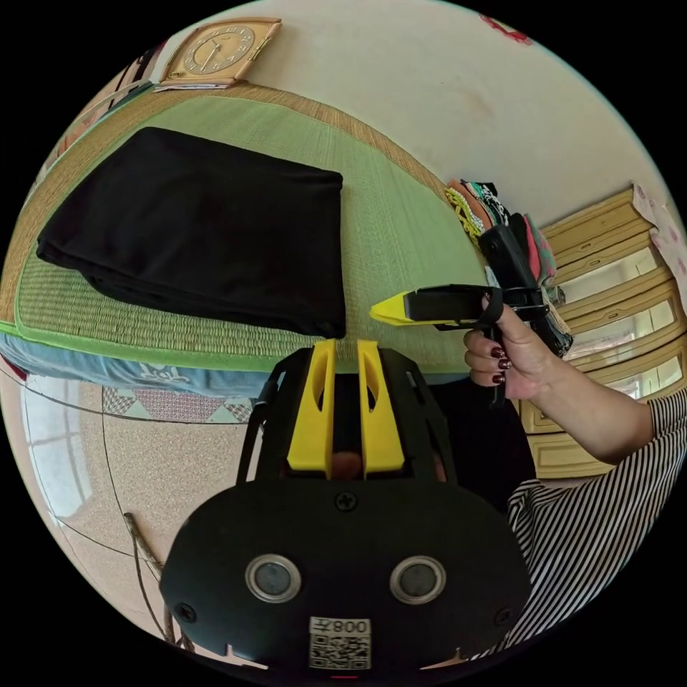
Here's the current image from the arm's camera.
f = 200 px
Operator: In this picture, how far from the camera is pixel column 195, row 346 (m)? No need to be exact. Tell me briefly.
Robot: It's 0.18 meters away.
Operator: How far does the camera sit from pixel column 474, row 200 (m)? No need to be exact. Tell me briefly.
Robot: Maybe 0.83 meters.
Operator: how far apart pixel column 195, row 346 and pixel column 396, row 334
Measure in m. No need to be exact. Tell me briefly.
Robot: They're about 0.31 meters apart.
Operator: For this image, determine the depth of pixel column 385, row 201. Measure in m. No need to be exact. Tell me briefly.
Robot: Pixel column 385, row 201 sits about 0.48 meters away.
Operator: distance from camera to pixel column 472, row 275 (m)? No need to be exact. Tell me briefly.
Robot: About 0.72 meters from the camera.
